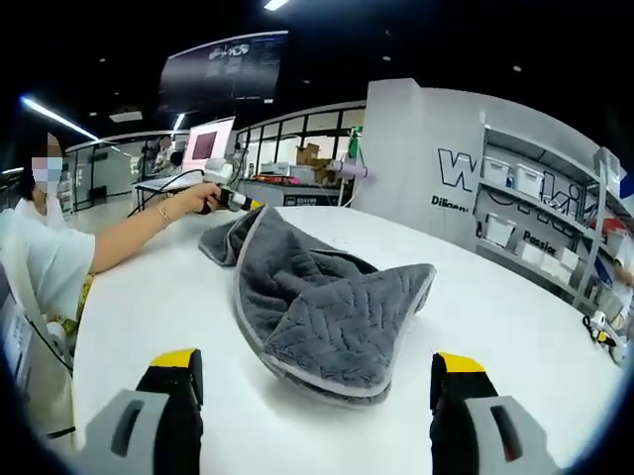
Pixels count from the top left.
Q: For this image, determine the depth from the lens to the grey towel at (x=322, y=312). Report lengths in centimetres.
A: 18.0cm
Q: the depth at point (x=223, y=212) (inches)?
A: 29.6in
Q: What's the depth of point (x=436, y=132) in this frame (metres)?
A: 1.968m
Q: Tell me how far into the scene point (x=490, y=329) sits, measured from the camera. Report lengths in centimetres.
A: 25.9cm
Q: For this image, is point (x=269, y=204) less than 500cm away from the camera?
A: yep
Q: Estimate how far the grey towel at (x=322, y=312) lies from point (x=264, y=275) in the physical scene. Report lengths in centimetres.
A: 12.7cm
